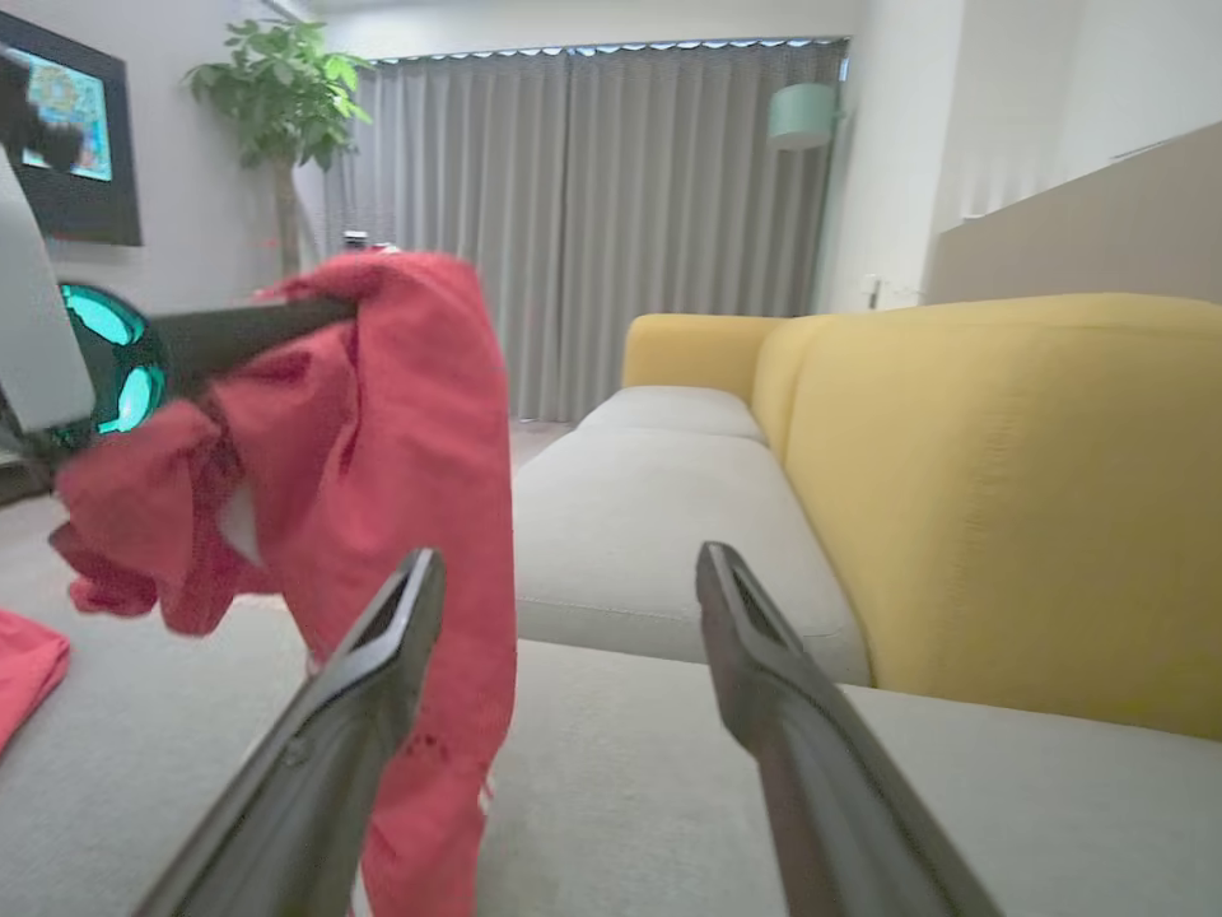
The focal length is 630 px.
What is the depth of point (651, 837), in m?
0.316
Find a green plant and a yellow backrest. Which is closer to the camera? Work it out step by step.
Green plant: at (284, 84), depth ~ 298.0 cm
Yellow backrest: at (1071, 454), depth ~ 50.1 cm
Compare the depths: 50.1 < 298.0
Answer: yellow backrest
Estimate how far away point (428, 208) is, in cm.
389.6
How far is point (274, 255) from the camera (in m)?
3.523
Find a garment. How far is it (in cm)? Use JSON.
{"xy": [358, 422], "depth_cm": 23.4}
